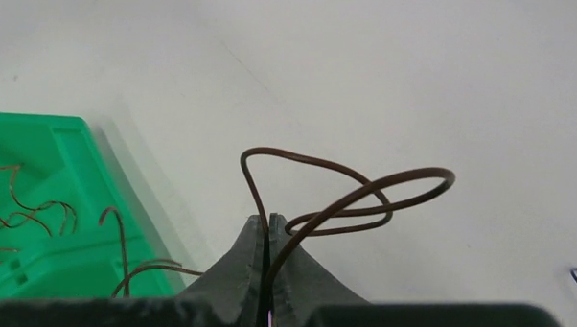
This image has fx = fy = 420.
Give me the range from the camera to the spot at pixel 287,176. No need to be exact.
0.31m

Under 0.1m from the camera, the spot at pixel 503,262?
no

